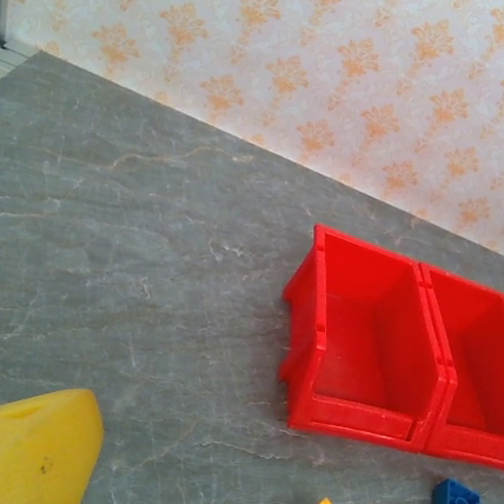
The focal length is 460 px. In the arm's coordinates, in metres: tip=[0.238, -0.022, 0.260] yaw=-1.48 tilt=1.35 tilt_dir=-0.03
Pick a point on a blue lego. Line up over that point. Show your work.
Blue lego: at (457, 503)
Where the gripper would land: below the picture
Error right in the picture ≈ 0.248 m
Error up in the picture ≈ 0.099 m
Picture right, in the arm's axes = (cos(yaw), sin(yaw)) = (cos(-1.48), sin(-1.48)) = (0.091, -0.996)
Picture up, in the arm's axes = (-sin(yaw), cos(yaw)) = (0.996, 0.091)
Move = error right × picture right + error up × picture up = 0.248 × (0.091, -0.996) + 0.099 × (0.996, 0.091) = (0.121, -0.238) m
New position = tip + move = (0.238, -0.022) + (0.121, -0.238) = (0.359, -0.260) m
Length of the move = √(0.121² + (-0.238)²) = 0.267 m
Lined up to begin with (within 0.02 m)? 0.267 ≥ 0.02, so no
